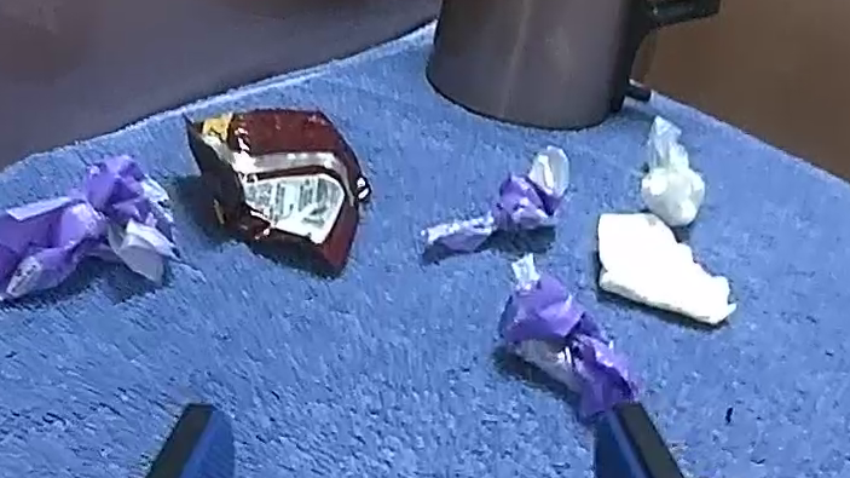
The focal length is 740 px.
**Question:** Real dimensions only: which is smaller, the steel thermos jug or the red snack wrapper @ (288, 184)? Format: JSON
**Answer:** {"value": "red snack wrapper"}

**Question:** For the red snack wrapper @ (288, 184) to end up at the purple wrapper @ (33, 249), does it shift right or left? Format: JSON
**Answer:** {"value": "left"}

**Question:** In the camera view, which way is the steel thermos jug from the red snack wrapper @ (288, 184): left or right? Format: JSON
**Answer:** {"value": "right"}

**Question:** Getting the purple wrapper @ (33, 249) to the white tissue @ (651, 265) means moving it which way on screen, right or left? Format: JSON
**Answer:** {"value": "right"}

